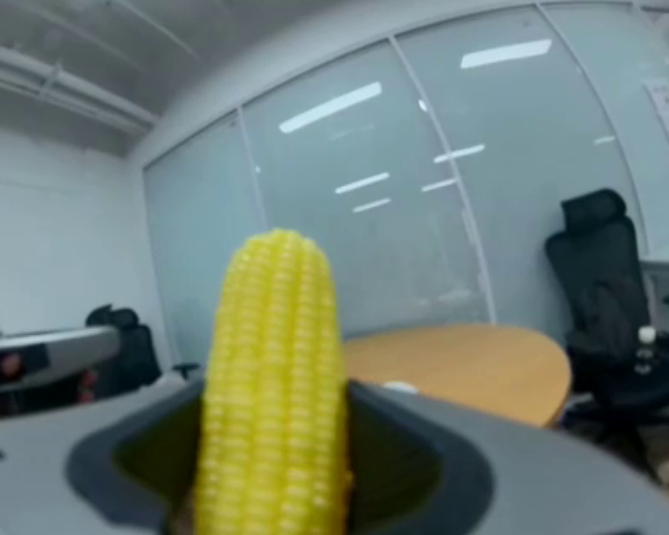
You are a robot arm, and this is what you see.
<question>Tell which is farther away: the spot at pixel (x=388, y=268) or the corn cob at pixel (x=270, y=435).</question>
<answer>the spot at pixel (x=388, y=268)</answer>
<question>the depth at the spot at pixel (x=319, y=88)?</question>
<answer>137.6 cm</answer>
<question>Report the depth value at the spot at pixel (x=48, y=242).</question>
<answer>106.8 cm</answer>
